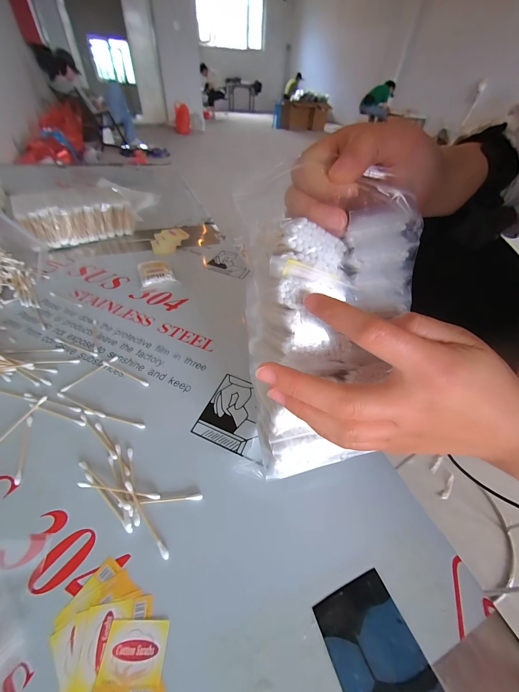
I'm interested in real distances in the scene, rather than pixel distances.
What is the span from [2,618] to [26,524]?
0.056 m

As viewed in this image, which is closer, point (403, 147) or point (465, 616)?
point (403, 147)

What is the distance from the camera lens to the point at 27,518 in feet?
0.719

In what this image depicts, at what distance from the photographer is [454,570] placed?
21.9 centimetres

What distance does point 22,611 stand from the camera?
182 mm

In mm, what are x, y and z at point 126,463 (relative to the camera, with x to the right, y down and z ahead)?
(-130, 114, 255)

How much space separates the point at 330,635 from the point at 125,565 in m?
0.160

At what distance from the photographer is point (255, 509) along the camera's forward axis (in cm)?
24.1

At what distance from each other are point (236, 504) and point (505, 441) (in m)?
0.208

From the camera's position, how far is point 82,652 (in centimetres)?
17.1

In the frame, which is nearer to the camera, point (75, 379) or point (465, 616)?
point (465, 616)

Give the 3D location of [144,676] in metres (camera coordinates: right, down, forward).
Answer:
(-0.073, 0.211, 0.167)

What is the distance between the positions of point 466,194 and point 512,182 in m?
0.047

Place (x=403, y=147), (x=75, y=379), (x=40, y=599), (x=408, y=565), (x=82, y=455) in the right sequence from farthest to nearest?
(x=75, y=379) > (x=82, y=455) > (x=408, y=565) > (x=40, y=599) > (x=403, y=147)

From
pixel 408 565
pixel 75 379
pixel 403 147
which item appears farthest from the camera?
pixel 75 379

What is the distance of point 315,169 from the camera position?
0.166 metres

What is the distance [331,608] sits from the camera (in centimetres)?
19.5

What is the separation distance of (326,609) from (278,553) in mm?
47

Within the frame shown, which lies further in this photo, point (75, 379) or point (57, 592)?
point (75, 379)

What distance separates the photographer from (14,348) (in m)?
0.349

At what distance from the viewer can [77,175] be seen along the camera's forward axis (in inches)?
37.77

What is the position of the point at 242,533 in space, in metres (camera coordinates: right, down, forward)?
(-0.015, 0.162, 0.225)

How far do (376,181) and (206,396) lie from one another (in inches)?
10.45
